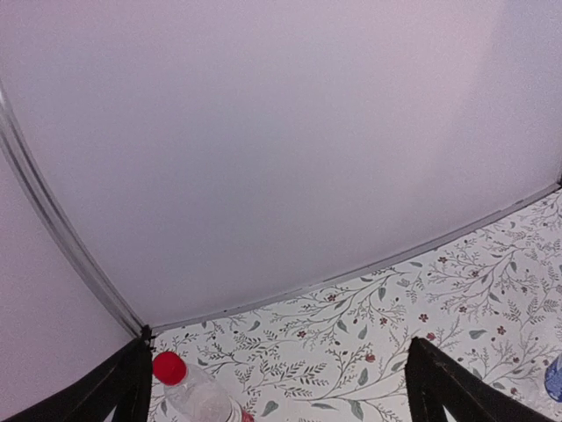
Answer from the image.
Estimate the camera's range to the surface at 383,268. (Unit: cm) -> 56.6 cm.
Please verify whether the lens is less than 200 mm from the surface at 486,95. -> No.
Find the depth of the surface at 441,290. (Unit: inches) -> 18.8 in.
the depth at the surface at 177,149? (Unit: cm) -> 41.4 cm.
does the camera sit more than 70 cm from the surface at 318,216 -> No.
